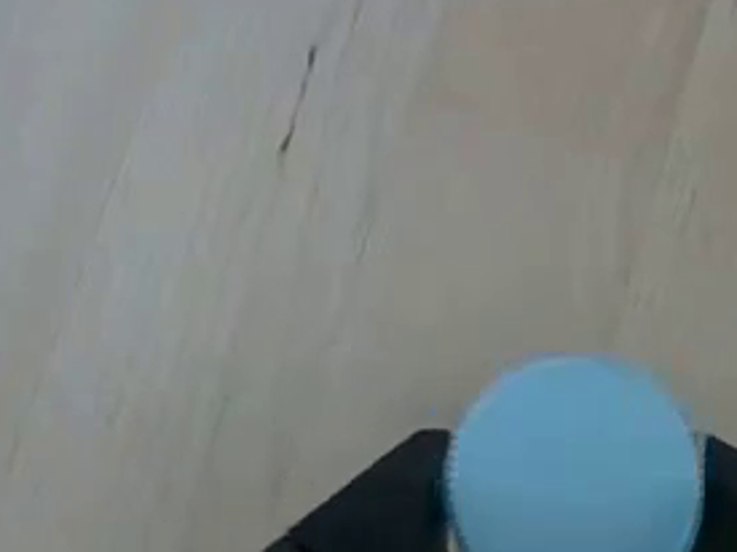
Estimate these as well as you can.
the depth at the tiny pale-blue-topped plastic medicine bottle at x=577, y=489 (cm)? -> Roughly 8.8 cm.
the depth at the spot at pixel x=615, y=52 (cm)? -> Roughly 15.8 cm.
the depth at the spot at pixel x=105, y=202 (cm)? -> Roughly 16.7 cm.
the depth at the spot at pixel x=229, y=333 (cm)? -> Roughly 15.9 cm.
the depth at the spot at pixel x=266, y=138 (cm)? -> Roughly 16.4 cm.
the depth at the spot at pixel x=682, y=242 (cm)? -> Roughly 15.0 cm.
